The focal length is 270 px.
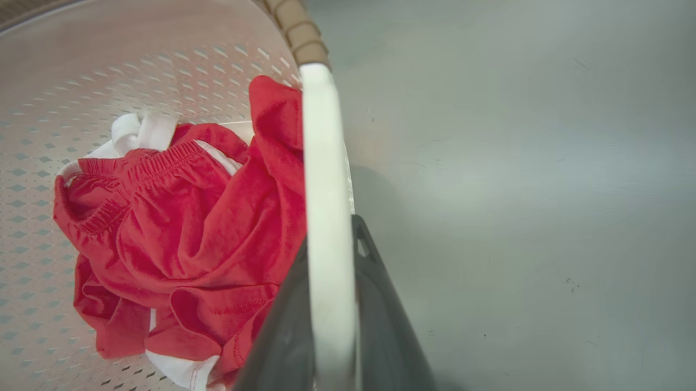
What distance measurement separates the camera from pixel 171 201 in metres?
0.179

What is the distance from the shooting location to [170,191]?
17.9cm

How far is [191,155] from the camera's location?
178 millimetres

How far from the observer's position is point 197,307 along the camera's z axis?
0.582 ft

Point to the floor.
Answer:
(516,162)

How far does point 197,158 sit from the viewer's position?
17.8 centimetres
